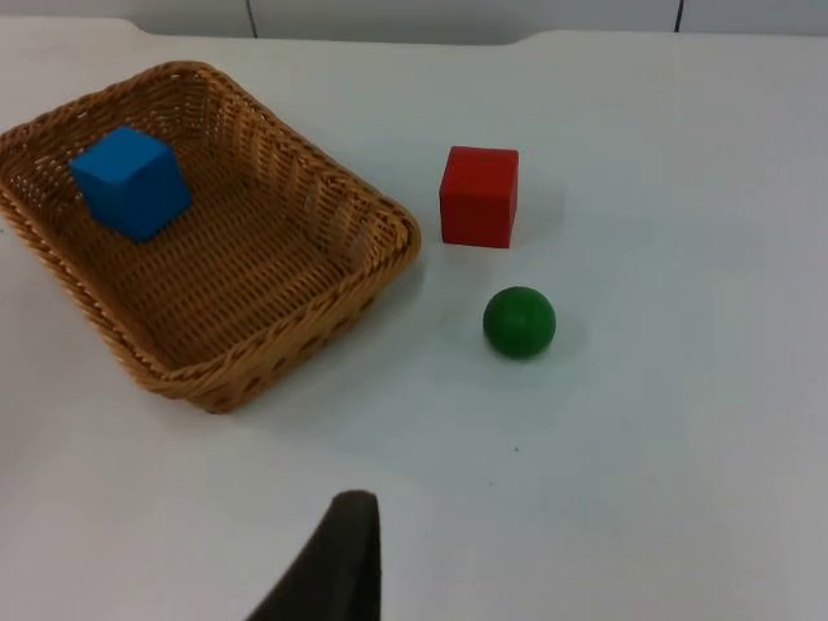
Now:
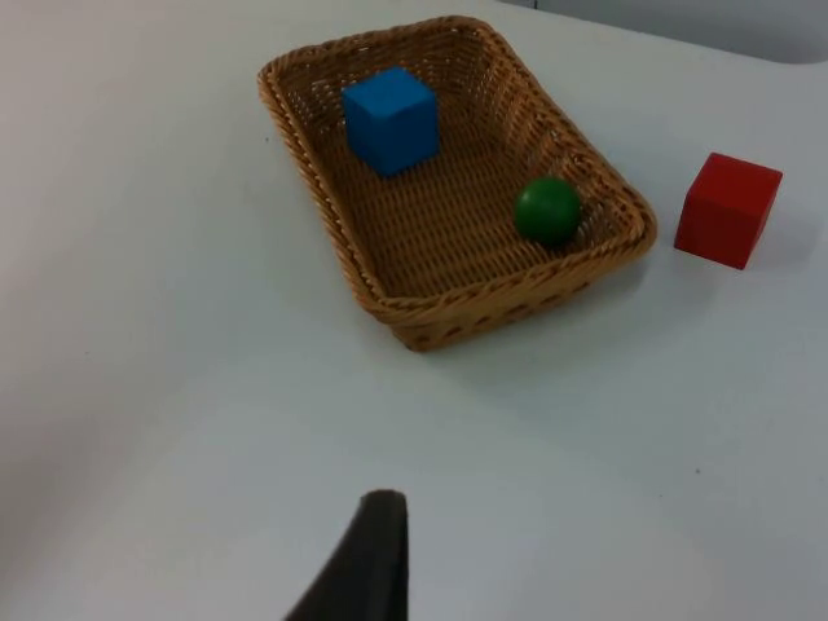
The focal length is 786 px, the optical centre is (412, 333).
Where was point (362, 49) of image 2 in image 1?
[81, 116]
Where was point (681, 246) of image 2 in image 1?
[449, 240]
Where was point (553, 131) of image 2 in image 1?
[299, 158]
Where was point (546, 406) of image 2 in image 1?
[364, 431]
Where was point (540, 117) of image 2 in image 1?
[283, 146]
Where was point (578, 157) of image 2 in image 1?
[331, 178]
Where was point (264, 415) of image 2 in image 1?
[70, 532]
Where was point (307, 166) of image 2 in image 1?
[48, 253]
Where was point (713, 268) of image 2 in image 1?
[483, 253]
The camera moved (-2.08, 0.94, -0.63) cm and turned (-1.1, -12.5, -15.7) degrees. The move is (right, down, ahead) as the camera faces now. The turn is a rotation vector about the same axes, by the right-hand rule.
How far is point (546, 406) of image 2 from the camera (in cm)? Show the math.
Match in image 1: (364, 431)
Lens distortion: small
Corrected for the turn = (364, 431) rotated by (1.1, 12.5, 15.7) degrees = (511, 423)
Shift in x = 511 - 546 = -35 px
Pixels from centre = 511 - 412 = 99 px
Depth = (focal length * move right - pixels from centre * move ahead) / shift = (786 * (-2.08) - 99 * (-0.63)) / (-35) = (-1634.88 - (-62.37)) / (-35) = -1572.51 / (-35) = 44.9 cm
